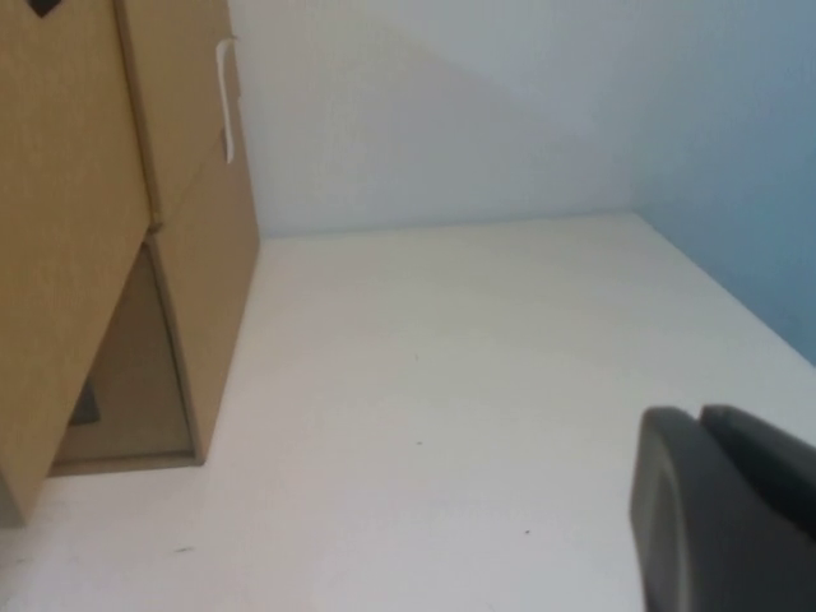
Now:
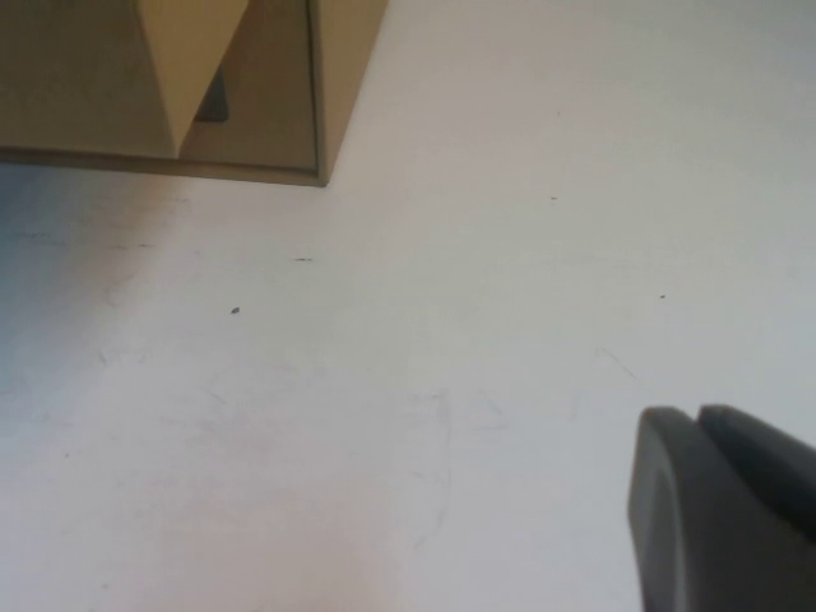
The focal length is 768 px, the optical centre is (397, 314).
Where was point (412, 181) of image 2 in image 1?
[285, 447]
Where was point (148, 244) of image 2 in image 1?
[26, 558]
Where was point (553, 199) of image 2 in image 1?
[416, 445]
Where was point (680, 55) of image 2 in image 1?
[512, 289]
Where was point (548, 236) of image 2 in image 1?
[414, 484]
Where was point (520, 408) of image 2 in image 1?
out of view
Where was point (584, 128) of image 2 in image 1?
[437, 370]
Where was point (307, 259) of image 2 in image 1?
[186, 548]
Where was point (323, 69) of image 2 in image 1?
[189, 360]
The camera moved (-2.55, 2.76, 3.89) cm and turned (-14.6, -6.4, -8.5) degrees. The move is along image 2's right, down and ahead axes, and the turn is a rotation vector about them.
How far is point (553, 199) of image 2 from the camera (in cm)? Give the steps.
In image 1: (416, 445)
Lens distortion: small
Without the rotation = (416, 445) rotated by (14.6, 6.4, 8.5) degrees = (497, 256)
Shift in y = 256 − 199 = 57 px
Pixels from centre = 256 − 314 = -58 px
Depth = (focal length × move down − pixels from centre × move ahead) / shift = (768 × 2.76 − (-58) × 3.89) / 57 = (2119.68 − (-225.62)) / 57 = 2345.3 / 57 = 41.1 cm
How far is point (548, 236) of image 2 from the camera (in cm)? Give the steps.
In image 1: (414, 484)
Lens distortion: small
Without the rotation = (414, 484) rotated by (14.6, 6.4, 8.5) degrees = (489, 294)
Shift in x = 489 − 548 = -59 px
Pixels from centre = 489 − 397 = 92 px
Depth = (focal length × move right − pixels from centre × move ahead) / shift = (768 × (-2.55) − 92 × 3.89) / (-59) = (-1958.4 − 357.88) / (-59) = -2316.28 / (-59) = 39.3 cm
